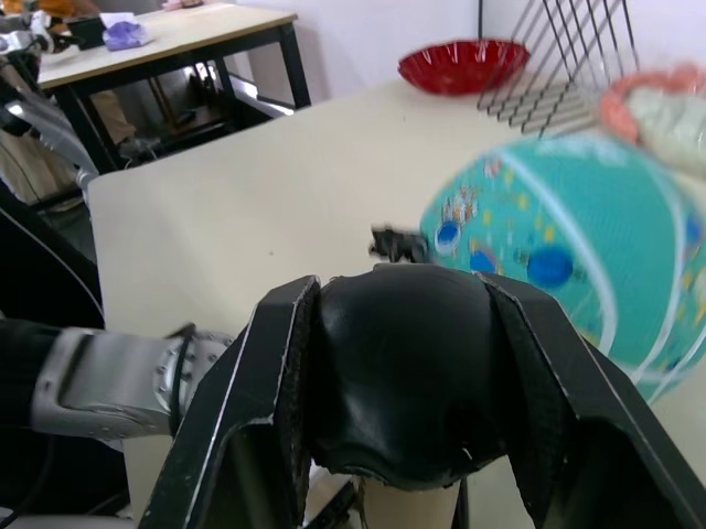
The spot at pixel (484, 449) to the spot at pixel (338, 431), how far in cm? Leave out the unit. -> 2.3
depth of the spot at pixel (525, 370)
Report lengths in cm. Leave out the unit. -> 6.9
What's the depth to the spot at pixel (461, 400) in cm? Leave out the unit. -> 6.7
